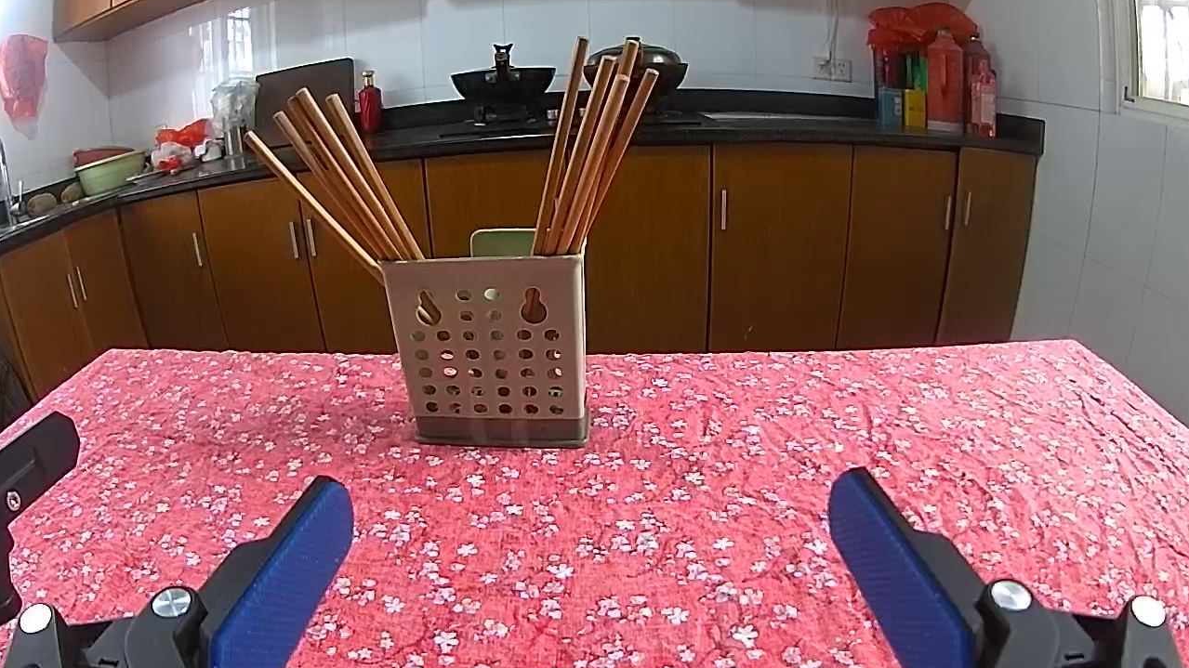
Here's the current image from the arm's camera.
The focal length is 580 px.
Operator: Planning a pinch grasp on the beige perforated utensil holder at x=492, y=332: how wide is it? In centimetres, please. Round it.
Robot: 13 cm.
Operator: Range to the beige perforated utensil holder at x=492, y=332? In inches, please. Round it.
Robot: 14 in.
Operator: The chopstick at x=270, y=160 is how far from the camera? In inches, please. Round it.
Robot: 12 in.
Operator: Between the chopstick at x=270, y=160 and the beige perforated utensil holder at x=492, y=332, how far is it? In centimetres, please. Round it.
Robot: 18 cm.
